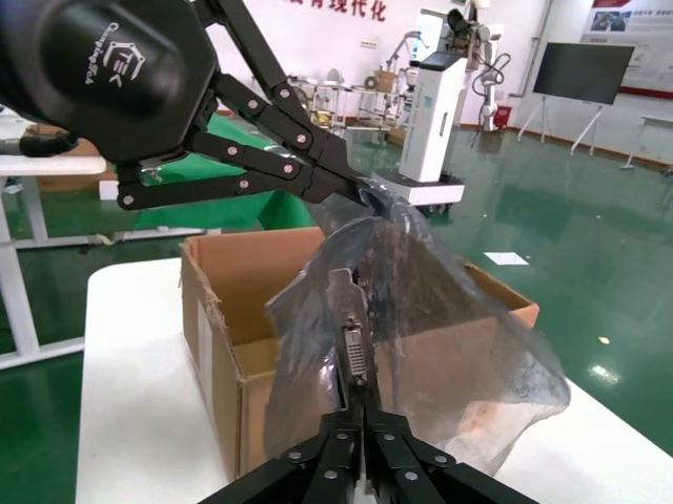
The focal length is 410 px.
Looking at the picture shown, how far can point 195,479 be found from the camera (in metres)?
0.378

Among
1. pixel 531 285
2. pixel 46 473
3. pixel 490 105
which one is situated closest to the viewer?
pixel 46 473

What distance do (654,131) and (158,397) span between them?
21.808 feet

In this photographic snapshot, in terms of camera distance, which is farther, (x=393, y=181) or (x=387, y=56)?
(x=387, y=56)

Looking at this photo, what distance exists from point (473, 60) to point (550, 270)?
5.147 feet

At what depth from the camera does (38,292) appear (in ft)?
5.864

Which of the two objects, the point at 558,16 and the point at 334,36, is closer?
the point at 334,36

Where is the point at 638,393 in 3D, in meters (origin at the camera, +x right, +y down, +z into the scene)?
(1.211, 0.561, 1.644)

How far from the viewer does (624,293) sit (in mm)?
2411

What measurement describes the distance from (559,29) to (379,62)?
267.5cm

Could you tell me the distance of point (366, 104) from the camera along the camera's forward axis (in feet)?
18.328

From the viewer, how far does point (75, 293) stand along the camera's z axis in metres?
1.814

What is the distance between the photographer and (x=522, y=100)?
6.400 m

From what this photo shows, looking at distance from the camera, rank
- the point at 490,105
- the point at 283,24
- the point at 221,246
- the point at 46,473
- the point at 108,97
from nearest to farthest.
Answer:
the point at 108,97 → the point at 221,246 → the point at 46,473 → the point at 490,105 → the point at 283,24

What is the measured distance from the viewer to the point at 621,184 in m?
4.904

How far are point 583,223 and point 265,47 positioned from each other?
3.951m

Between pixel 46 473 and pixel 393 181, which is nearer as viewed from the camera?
pixel 46 473

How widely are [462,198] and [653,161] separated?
11.307 ft

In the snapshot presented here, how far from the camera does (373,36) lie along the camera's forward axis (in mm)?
5499

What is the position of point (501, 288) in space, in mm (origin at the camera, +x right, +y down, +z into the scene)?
(179, 37, 453)

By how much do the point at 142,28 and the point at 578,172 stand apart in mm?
5952

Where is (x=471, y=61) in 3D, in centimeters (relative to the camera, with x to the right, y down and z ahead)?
(95.2, -138.6, 292.9)

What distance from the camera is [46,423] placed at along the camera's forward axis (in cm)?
118.9
